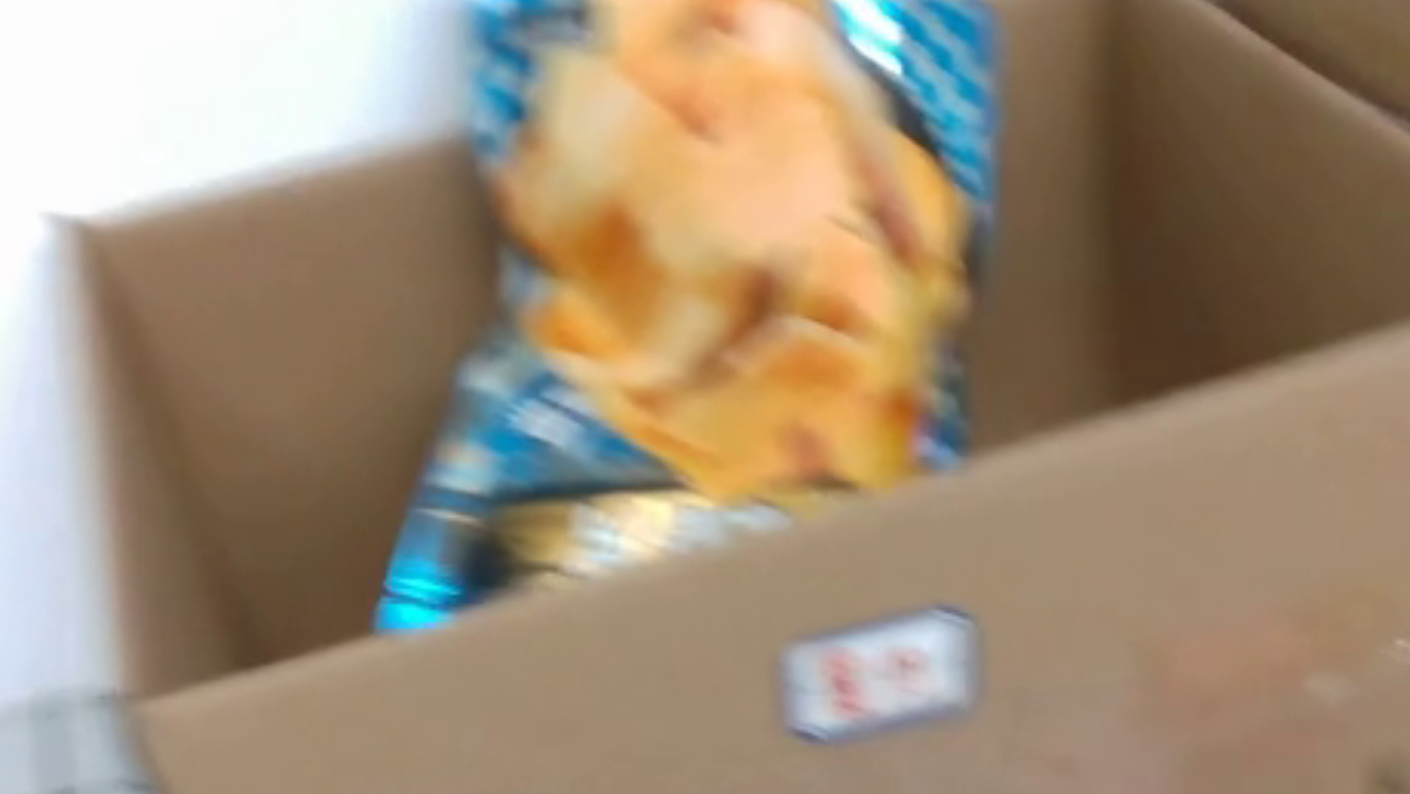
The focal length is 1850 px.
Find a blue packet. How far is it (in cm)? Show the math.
Location: (737, 142)
Edge pixels: (502, 266), (952, 328)
Span in pixels = √((952 − 502)² + (328 − 266)²) = 454 px
True span ≈ 12.0 cm
Depth = focal length × true span ÷ span in pixels = 1850 × 12.0 ÷ 454 = 48.9 cm
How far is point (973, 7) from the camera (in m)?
0.513
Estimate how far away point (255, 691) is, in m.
0.329
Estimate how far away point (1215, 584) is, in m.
0.380
